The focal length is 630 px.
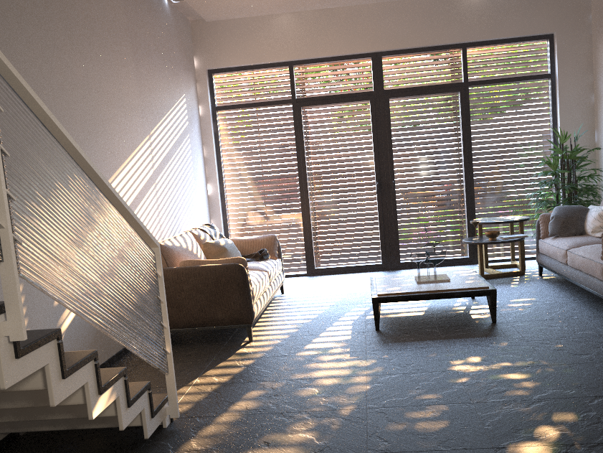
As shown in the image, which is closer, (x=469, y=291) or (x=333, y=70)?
(x=469, y=291)

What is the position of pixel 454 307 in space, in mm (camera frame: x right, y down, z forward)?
(1465, 777, 6038)

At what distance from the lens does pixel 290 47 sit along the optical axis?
27.8ft

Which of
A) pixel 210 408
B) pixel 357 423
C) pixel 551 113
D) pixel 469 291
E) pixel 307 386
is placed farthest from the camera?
pixel 551 113

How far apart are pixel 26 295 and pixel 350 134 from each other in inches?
218

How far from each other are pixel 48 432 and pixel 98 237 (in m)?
1.58

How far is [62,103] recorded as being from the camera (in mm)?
4678

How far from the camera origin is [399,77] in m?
8.54

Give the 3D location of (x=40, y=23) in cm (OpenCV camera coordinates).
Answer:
(-179, -139, 446)

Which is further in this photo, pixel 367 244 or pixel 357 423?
pixel 367 244

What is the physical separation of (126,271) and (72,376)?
0.66m

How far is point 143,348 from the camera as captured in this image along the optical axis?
321 cm

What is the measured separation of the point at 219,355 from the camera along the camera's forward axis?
5064 millimetres

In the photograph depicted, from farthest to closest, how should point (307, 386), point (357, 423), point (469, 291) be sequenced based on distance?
point (469, 291) > point (307, 386) > point (357, 423)

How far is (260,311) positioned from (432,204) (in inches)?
144

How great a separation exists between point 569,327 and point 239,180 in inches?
201

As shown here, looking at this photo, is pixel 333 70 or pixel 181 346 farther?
pixel 333 70

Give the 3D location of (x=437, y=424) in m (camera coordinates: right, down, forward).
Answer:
(0.72, 1.05, 3.30)

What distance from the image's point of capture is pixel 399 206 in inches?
342

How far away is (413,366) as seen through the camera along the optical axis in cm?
433

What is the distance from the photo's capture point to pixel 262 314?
21.3 feet

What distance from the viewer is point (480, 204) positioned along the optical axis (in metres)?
8.58

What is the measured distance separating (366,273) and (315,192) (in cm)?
131
